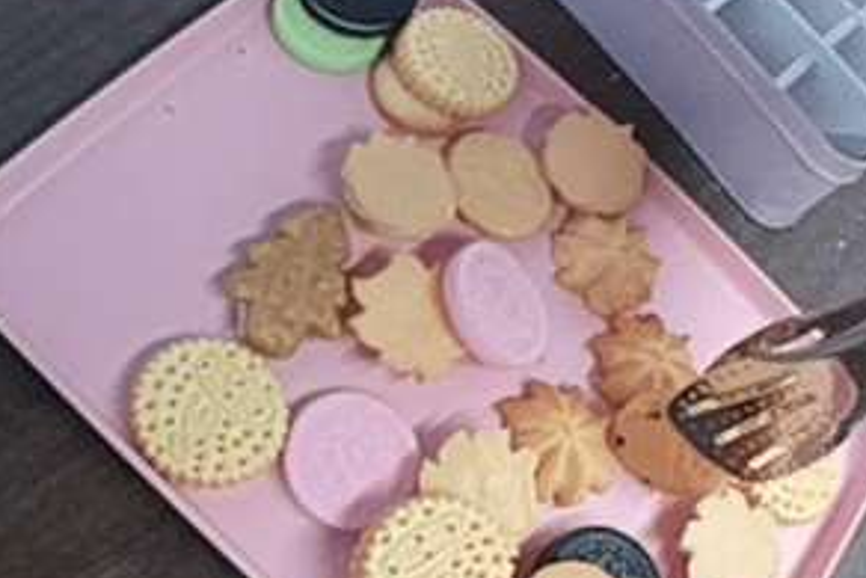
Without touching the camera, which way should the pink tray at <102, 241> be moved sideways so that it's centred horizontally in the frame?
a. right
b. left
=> a. right
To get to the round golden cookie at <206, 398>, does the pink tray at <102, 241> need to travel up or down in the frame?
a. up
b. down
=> b. down
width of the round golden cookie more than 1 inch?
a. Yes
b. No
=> a. Yes
